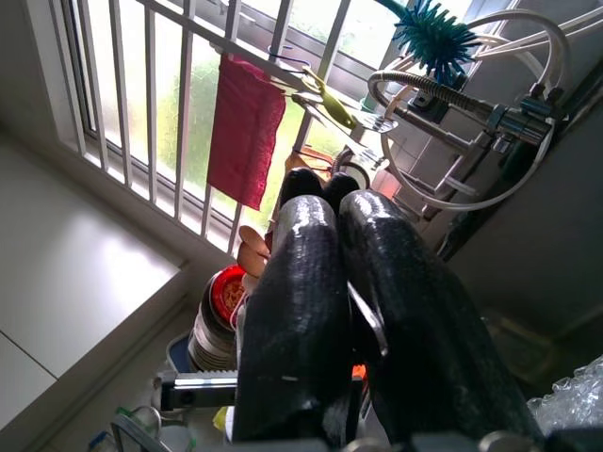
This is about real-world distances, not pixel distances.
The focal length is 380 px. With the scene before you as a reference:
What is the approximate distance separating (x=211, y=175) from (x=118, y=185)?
0.397 metres

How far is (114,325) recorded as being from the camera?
100.5cm

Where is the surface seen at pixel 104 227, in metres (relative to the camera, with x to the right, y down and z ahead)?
(-0.621, 0.028, 1.175)

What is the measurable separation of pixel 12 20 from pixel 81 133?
316 millimetres

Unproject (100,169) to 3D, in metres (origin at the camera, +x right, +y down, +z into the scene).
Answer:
(-0.621, -0.152, 1.154)

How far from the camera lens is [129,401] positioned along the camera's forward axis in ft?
3.601

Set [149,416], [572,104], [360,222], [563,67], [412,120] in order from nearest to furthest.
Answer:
[360,222] → [563,67] → [572,104] → [412,120] → [149,416]

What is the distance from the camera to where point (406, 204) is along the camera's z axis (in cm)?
66.6

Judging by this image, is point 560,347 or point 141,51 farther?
point 141,51

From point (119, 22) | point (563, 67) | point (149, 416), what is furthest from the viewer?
point (149, 416)

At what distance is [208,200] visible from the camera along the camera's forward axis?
1003 mm

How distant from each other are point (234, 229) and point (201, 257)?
0.646 ft

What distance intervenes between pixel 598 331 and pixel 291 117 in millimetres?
638

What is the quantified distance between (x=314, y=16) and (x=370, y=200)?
2.279 ft

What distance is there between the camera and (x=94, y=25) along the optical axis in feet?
3.058

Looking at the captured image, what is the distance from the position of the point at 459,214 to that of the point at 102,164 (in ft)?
3.367

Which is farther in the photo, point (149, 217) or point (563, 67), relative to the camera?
point (149, 217)

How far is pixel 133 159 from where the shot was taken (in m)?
1.121

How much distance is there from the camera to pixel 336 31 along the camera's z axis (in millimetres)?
633

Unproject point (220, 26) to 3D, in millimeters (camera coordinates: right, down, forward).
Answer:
(-169, -391, 769)

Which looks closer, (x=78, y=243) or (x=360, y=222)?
(x=360, y=222)

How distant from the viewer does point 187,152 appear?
3.301ft

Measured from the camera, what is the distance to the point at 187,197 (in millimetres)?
1088
